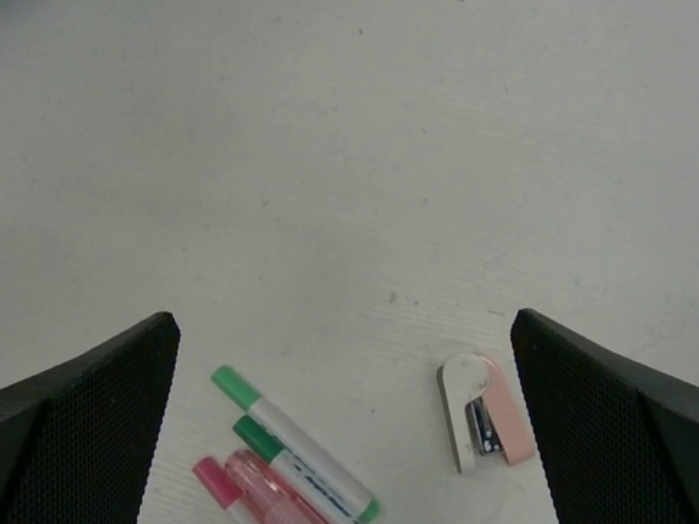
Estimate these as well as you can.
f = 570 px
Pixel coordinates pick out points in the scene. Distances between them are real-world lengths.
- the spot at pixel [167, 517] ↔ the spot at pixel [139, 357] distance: 249 millimetres
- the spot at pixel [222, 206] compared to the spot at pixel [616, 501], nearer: the spot at pixel [616, 501]
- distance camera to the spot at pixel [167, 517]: 330 millimetres
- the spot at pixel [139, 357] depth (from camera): 125 millimetres
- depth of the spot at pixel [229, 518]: 328 millimetres
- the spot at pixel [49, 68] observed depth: 399 millimetres
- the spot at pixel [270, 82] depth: 384 millimetres
